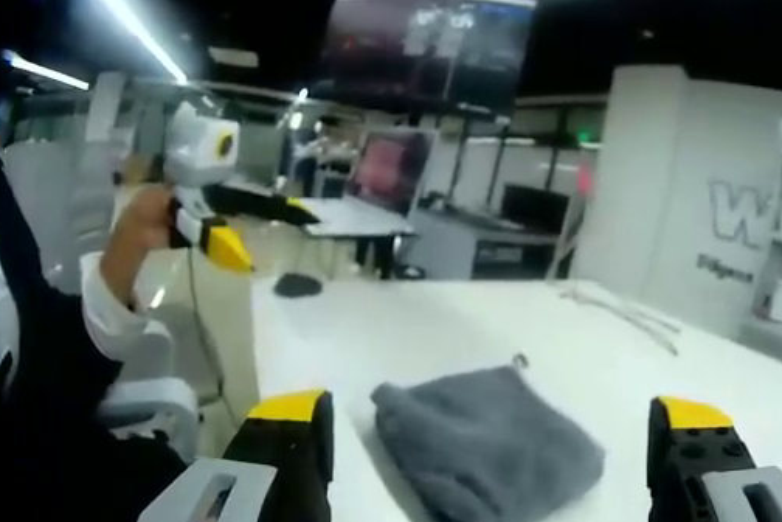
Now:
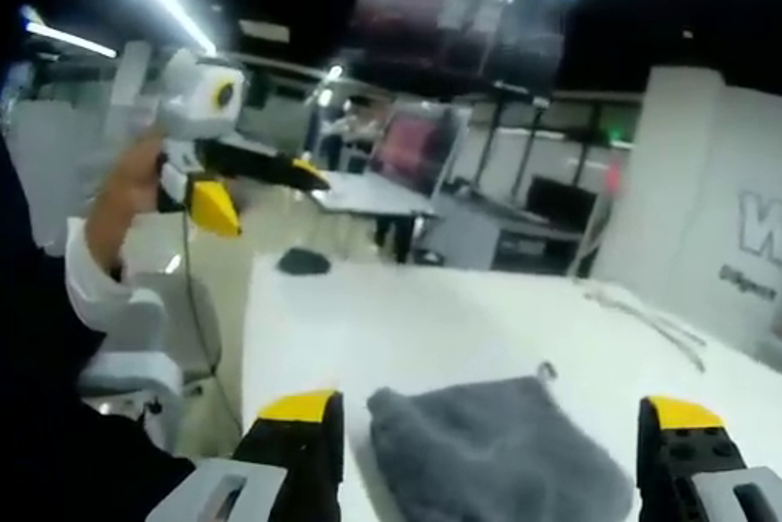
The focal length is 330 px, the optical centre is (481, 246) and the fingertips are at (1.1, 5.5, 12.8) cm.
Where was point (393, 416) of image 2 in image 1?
[394, 404]
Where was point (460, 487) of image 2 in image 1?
[454, 456]
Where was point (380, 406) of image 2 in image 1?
[383, 397]
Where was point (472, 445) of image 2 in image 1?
[462, 422]
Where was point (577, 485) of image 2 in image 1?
[551, 449]
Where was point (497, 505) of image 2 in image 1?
[486, 468]
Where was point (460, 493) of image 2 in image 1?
[455, 461]
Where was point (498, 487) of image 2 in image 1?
[486, 453]
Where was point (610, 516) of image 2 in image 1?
[582, 475]
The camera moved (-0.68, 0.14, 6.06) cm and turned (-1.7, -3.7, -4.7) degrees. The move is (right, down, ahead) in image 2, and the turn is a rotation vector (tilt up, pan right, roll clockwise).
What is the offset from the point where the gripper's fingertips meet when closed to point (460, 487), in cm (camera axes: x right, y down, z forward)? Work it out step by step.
In image 1: (454, 456)
Lens distortion: too large to triangulate
Estimated depth ≈ 17.5 cm
Right of the camera ≈ -1.4 cm
Down from the camera ≈ 15.8 cm
Offset = (right, down, depth) - fingertips = (-1.4, 15.8, 17.5) - (1.1, 5.5, 12.8) = (-2.5, 10.3, 4.7) cm
If I closed now, would that point be between the fingertips? no
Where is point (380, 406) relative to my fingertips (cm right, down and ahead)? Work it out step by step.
In image 1: (383, 397)
Lens distortion: significant, but it mostly cancels in the depth
Without the rotation = (383, 397) rotated by (1.7, 3.7, 4.7) degrees = (396, 375)
Shift in y = 375 - 406 = -31 px
Pixels from centre = 375 - 246 = 129 px
Depth = (focal length · move down - pixels from centre · move ahead) / shift = (330 · 0.14 - 129 · 6.06) / (-31) = (46.2 - 781.74) / (-31) = -735.54 / (-31) = 23.7 cm
Right of the camera ≈ -8.1 cm
Down from the camera ≈ 13.0 cm
Offset = (right, down, depth) - fingertips = (-8.1, 13.0, 23.7) - (1.1, 5.5, 12.8) = (-9.2, 7.5, 10.9) cm
If I closed now, would that point be between the fingertips? no
